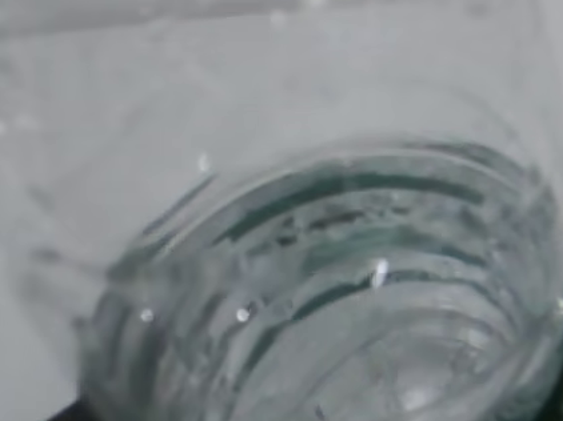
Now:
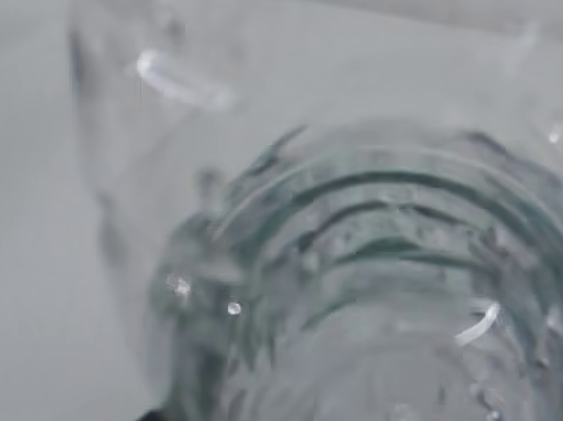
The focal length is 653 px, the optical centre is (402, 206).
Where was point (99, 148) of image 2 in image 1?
out of view
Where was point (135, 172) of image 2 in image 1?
out of view
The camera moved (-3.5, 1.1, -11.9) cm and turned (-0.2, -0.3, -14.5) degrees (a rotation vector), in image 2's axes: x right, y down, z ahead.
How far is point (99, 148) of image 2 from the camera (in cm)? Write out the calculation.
Same point in image 1: out of view, so can't triangulate
Depth ≈ 34.6 cm
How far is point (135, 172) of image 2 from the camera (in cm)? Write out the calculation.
Same point in image 1: out of view, so can't triangulate
Depth ≈ 33.0 cm
